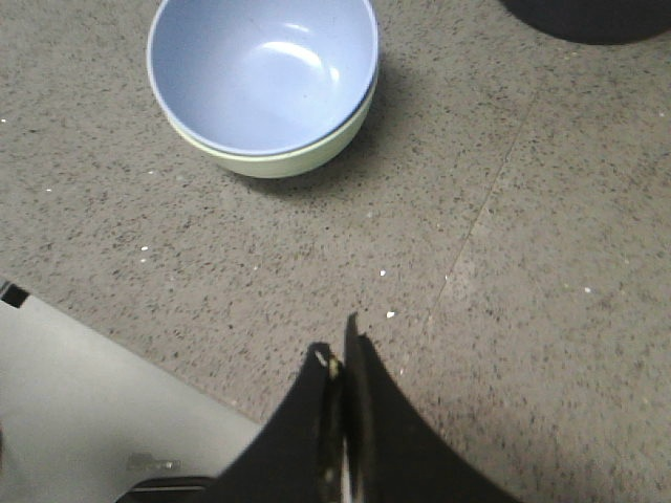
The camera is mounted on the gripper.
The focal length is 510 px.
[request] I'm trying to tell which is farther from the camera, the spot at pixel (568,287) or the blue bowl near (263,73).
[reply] blue bowl near (263,73)
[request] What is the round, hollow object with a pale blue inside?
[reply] A bowl
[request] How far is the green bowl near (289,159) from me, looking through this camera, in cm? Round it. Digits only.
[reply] 29
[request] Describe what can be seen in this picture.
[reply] A dark gripper points toward a speckled brownish-grey surface, with a bowl that is light blue inside and pale green outside near the top and part of a black object in the top right corner.
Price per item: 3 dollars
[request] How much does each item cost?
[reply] Each item costs 3 dollars.
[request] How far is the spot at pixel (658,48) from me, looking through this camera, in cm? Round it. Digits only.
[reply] 36
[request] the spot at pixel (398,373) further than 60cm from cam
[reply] No.
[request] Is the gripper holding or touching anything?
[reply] No, the gripper doesn't appear to be holding anything.
